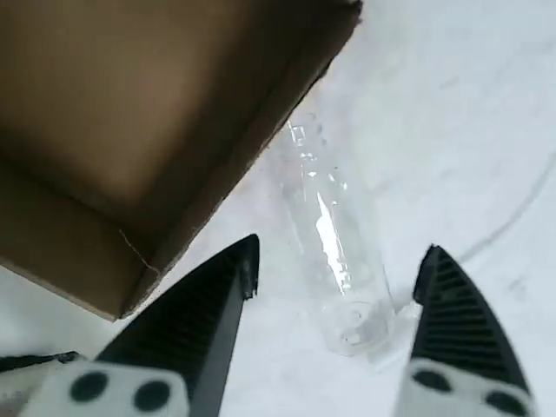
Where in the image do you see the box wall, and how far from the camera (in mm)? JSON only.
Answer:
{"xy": [261, 148], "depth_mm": 131}

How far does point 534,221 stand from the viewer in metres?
0.189

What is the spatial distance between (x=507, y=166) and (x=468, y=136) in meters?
0.024

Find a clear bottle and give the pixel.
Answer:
(334,226)

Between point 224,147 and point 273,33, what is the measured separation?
0.172 feet

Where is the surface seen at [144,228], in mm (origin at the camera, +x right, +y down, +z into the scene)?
(-66, 13, 202)

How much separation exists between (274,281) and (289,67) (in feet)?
0.368

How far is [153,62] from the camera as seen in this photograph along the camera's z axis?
165mm

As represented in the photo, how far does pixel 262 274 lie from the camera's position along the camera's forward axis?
21.3 centimetres

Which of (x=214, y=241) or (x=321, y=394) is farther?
(x=321, y=394)

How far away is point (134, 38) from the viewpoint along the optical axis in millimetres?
161

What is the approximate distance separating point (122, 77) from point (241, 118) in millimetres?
53

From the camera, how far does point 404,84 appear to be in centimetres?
16.4

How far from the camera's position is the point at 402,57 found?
160 mm

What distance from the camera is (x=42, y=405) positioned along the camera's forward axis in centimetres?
6.8

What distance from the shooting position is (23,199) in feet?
0.583

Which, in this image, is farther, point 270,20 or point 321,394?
point 321,394

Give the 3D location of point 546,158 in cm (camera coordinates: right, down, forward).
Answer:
(12.1, -2.0, 17.5)
